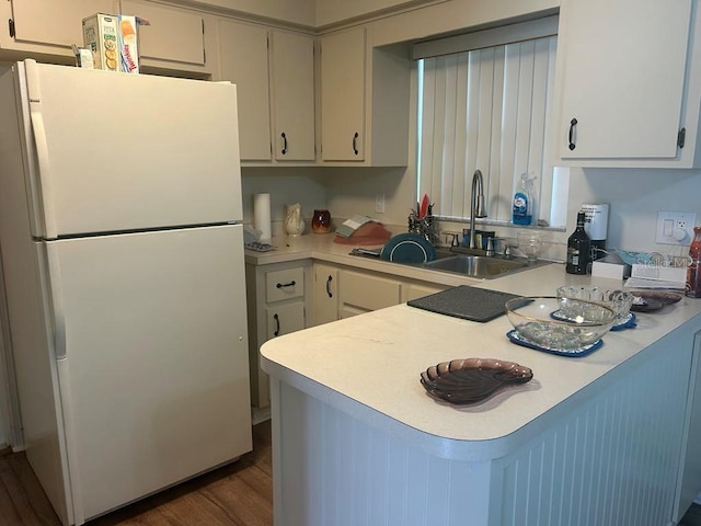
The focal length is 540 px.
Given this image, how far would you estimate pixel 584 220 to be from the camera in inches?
85.0

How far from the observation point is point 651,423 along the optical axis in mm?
1535

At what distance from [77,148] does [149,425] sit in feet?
3.44

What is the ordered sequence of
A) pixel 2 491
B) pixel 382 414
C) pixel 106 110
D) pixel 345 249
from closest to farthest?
pixel 382 414 < pixel 106 110 < pixel 2 491 < pixel 345 249

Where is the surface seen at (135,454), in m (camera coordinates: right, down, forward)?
(-0.81, 0.72, 2.04)

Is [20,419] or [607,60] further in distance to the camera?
[20,419]

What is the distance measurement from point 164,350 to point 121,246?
439 millimetres

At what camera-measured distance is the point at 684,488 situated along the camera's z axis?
6.01ft

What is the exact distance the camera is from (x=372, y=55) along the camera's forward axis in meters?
2.88

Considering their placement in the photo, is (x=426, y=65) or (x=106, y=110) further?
(x=426, y=65)

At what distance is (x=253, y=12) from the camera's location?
2.77 meters

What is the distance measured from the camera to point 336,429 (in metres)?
1.21

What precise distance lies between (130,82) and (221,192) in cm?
51

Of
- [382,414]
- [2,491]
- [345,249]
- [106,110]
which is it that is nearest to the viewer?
[382,414]

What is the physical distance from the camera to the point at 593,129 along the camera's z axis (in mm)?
1968

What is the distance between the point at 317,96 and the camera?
10.5 feet

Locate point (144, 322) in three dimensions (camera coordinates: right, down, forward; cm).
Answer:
(-76, 22, 200)

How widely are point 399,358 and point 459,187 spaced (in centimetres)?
182

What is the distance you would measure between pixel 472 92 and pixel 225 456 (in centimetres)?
212

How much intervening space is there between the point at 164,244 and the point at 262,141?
1.14 meters

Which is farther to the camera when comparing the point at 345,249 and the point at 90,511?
the point at 345,249

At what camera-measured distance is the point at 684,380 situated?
5.58 feet

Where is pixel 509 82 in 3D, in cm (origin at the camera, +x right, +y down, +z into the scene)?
(77, -87, 261)
